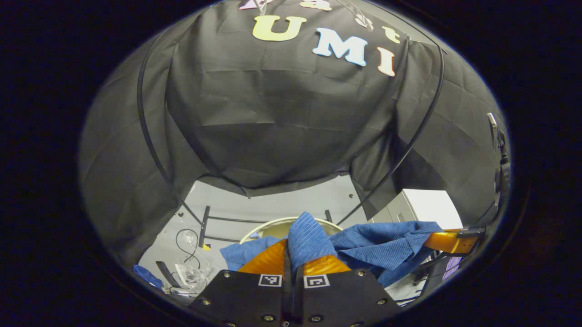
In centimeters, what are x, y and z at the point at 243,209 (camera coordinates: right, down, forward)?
(-35.2, 36.8, 97.9)

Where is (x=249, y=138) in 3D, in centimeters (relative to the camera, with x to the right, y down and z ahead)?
(-26.5, -19.1, 87.5)

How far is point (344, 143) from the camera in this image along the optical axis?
990 millimetres

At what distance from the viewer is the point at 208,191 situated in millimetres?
1045

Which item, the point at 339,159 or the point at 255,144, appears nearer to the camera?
the point at 255,144

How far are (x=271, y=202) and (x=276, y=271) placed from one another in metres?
1.025

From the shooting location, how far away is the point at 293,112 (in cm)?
79.1

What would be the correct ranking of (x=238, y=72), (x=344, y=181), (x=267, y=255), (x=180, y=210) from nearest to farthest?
1. (x=267, y=255)
2. (x=238, y=72)
3. (x=180, y=210)
4. (x=344, y=181)

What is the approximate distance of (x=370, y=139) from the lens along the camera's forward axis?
3.273ft

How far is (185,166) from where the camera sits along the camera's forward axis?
2.957 feet

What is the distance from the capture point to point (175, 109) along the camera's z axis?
643 millimetres

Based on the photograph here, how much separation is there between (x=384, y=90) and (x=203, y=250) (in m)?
1.716

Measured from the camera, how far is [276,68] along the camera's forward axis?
60.9 centimetres

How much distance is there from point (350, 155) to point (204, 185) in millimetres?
1247

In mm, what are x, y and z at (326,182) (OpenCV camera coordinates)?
(314, 176, 1258)

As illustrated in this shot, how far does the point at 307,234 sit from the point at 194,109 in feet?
3.126

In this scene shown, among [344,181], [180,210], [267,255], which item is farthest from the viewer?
[344,181]

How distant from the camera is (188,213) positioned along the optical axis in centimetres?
84.1

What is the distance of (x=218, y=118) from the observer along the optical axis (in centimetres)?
75.5

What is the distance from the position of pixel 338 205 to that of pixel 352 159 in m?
0.468

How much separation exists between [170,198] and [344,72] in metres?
1.510

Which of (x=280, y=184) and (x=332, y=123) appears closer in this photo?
(x=332, y=123)

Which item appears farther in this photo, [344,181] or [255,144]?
[344,181]
